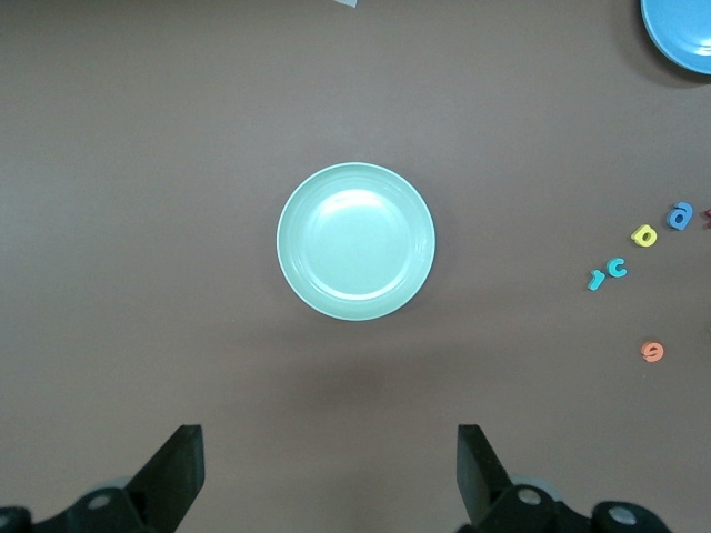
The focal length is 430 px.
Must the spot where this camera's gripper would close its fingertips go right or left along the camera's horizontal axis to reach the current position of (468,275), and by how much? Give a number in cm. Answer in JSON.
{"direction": "right", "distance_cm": 15.4}

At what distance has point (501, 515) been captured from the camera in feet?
0.32

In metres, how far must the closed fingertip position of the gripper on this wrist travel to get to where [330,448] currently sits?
0.47

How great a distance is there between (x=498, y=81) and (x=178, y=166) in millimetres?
420

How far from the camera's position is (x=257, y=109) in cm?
54.3

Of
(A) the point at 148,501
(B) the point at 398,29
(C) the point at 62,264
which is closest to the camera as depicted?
(A) the point at 148,501

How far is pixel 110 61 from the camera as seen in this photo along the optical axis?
0.54 meters

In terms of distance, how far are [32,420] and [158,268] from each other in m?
0.29

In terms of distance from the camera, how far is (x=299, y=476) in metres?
0.60

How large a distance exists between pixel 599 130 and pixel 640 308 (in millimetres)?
240

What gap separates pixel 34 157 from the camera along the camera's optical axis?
55.5cm

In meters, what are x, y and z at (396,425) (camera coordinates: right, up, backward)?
(0.051, -0.213, -0.592)

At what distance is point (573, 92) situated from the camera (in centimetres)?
53.6

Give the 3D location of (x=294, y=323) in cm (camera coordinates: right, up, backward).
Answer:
(-8.6, -7.0, -57.7)

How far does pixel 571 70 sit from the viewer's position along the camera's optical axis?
532 mm

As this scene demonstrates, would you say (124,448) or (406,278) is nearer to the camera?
(406,278)

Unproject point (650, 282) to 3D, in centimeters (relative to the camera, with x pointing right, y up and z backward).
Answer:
(38.5, -1.5, -56.4)

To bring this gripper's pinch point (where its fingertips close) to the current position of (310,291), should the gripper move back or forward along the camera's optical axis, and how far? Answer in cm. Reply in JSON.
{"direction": "forward", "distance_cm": 39.2}

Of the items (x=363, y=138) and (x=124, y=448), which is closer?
(x=363, y=138)

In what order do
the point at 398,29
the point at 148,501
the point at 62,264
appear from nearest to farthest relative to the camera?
the point at 148,501 < the point at 398,29 < the point at 62,264

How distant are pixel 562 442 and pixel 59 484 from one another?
0.71 metres

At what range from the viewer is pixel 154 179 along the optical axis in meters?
0.56

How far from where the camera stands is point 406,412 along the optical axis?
1.934ft

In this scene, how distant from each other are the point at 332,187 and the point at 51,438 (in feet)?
1.74

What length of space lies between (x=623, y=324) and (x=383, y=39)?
0.48 metres

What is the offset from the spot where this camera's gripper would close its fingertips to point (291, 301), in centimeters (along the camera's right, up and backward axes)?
(-7.9, 2.2, -40.9)
